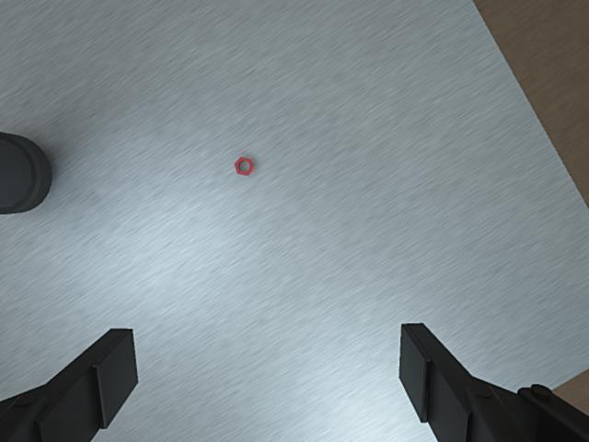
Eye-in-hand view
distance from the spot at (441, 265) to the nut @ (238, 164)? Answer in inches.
10.4 inches
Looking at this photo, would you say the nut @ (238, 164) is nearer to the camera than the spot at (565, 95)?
yes
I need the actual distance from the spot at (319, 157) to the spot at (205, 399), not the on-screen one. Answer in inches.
12.8 inches
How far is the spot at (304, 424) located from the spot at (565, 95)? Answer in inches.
55.7 inches
